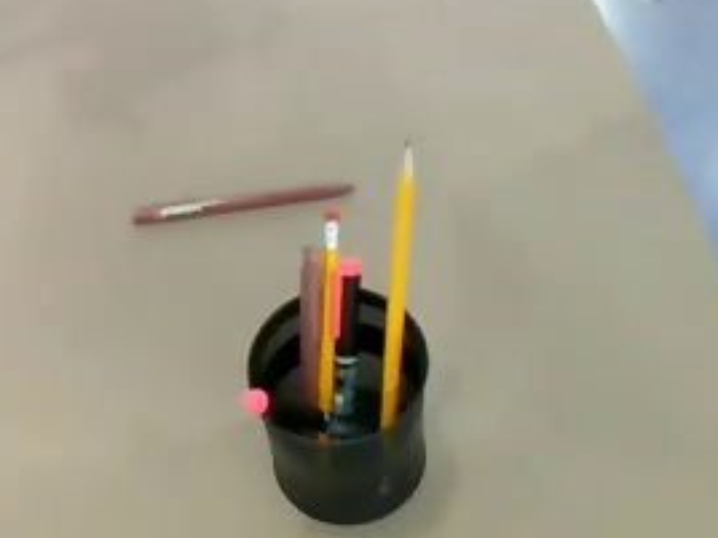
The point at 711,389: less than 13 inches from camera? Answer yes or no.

No.

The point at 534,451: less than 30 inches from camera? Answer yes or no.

Yes.

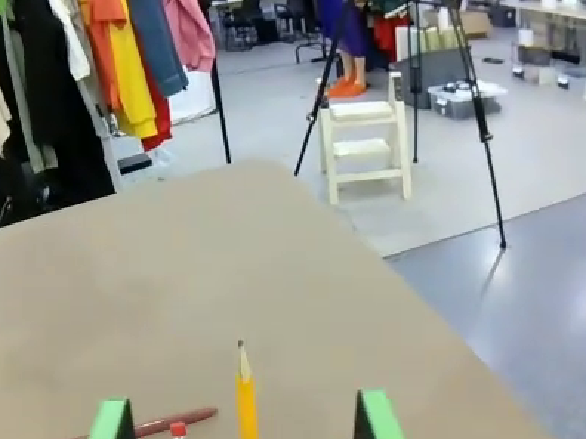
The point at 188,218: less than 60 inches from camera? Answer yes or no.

Yes.

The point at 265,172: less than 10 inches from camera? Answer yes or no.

No.

